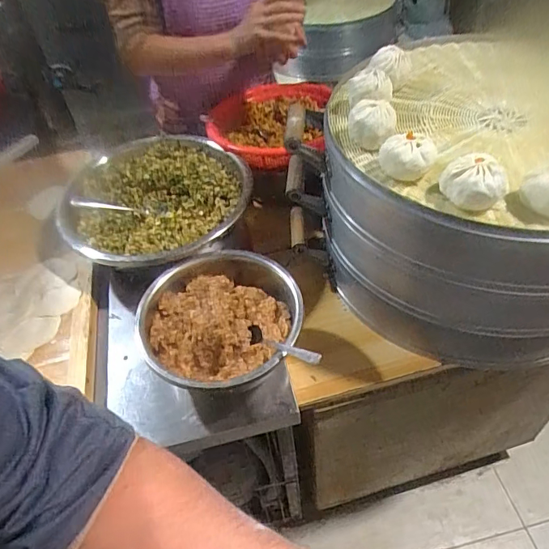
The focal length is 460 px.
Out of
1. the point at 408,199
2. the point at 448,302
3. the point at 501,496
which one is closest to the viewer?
the point at 408,199

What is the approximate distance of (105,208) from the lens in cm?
90.2

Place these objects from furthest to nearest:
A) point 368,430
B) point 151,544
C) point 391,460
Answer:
point 391,460 → point 368,430 → point 151,544

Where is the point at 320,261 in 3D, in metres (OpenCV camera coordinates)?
(0.087, -0.025, 0.876)

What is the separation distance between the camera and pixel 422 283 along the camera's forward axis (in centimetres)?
71.5

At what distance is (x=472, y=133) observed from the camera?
0.728 metres

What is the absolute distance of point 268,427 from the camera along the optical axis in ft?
2.279

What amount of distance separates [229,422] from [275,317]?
17.2 centimetres

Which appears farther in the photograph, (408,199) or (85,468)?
(408,199)

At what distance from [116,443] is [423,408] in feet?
2.282

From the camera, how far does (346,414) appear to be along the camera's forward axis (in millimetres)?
815

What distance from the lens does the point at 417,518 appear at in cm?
128.4

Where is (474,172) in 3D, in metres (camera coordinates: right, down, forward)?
(0.241, -0.123, 0.555)

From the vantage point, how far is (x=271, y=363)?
624 mm

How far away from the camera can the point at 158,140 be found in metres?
0.981

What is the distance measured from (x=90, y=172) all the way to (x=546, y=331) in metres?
0.857

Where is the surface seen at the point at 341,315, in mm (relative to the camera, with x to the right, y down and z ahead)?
(124, 76, 855)

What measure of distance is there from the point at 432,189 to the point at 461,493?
105.3cm

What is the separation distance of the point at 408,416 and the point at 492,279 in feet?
1.256

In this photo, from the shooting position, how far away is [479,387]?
871mm

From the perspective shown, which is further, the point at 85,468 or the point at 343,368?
the point at 343,368

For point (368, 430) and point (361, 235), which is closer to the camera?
point (361, 235)

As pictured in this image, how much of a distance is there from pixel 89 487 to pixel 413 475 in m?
1.062
